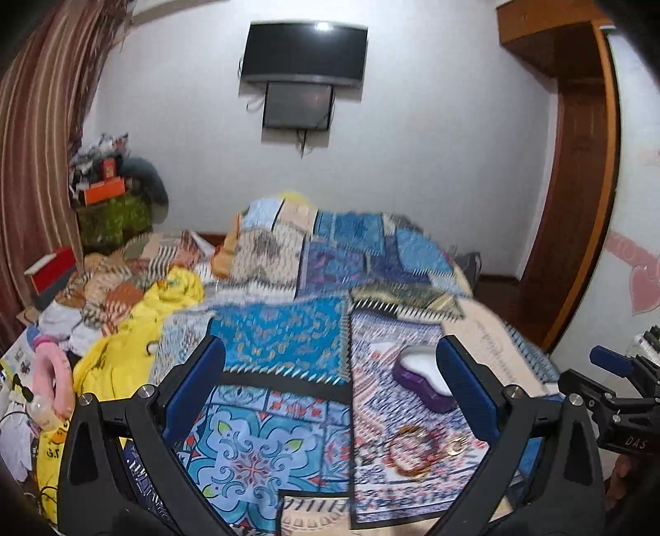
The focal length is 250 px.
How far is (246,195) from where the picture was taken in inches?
60.83

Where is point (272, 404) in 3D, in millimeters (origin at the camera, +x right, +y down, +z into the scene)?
(-63, 148, 238)

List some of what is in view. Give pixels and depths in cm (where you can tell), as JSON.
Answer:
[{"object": "small gold ring", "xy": [456, 445]}, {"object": "patchwork bedspread", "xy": [280, 330], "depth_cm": 37.0}, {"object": "purple heart-shaped jewelry box", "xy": [420, 377], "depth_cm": 26.8}, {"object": "striped curtain", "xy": [37, 144]}, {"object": "TV", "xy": [305, 49], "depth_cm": 108.9}]

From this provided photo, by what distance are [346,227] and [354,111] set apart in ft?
3.019

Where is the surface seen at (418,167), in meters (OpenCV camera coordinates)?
(0.580, -0.651, 1.522)

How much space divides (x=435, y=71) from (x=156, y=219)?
2226 millimetres

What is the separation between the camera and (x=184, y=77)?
1.129 meters

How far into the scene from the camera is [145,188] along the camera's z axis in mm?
1273

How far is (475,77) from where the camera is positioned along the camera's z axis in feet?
3.965

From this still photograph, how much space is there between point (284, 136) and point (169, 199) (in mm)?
916

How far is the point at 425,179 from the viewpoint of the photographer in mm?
1561

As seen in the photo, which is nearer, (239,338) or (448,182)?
(239,338)

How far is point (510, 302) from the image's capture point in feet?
5.685

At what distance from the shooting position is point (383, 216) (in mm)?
965

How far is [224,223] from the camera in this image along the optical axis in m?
1.613

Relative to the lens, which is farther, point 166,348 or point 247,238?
point 247,238

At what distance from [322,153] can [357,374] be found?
1.427m

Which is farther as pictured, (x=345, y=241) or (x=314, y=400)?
(x=345, y=241)
